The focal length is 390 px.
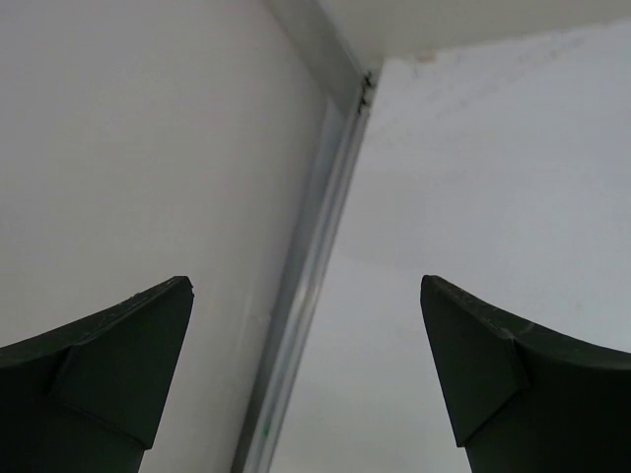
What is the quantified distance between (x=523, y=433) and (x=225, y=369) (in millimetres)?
428

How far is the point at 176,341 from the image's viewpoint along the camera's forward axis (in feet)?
0.450

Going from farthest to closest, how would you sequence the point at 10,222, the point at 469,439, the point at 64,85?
the point at 64,85 → the point at 10,222 → the point at 469,439

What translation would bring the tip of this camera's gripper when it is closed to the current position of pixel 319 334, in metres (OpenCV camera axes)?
(0.008, 0.086, 0.275)

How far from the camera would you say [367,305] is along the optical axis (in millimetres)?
410

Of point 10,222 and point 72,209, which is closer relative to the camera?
point 10,222

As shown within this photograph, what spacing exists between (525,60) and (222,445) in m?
0.566

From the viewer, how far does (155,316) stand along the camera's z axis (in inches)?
4.73

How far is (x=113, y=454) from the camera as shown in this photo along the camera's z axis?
0.096 m

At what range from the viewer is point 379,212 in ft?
1.454

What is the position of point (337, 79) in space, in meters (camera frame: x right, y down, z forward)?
(0.030, -0.254, 0.599)

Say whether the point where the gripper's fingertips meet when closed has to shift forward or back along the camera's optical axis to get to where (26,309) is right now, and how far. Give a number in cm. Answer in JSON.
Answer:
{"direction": "forward", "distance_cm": 12.6}

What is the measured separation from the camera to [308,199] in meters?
0.572

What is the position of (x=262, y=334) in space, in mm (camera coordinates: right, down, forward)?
(-75, 124, 518)

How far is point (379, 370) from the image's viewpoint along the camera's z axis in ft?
1.244

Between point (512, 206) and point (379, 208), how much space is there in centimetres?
13.9

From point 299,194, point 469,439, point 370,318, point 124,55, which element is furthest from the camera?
point 299,194

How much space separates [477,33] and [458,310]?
446mm

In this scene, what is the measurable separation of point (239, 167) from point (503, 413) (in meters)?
0.411

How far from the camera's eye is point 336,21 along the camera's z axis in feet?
1.592

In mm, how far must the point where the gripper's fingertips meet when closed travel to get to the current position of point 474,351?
69

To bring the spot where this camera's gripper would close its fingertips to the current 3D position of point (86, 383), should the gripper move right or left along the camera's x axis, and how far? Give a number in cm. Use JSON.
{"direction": "left", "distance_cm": 4.6}

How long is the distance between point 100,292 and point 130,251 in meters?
0.042

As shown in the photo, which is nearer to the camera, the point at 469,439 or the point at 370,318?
the point at 469,439

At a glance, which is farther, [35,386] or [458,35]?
[458,35]

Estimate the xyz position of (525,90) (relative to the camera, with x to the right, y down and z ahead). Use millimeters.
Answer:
(220, -162, 407)

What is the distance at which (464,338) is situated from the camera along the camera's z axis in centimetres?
10.6
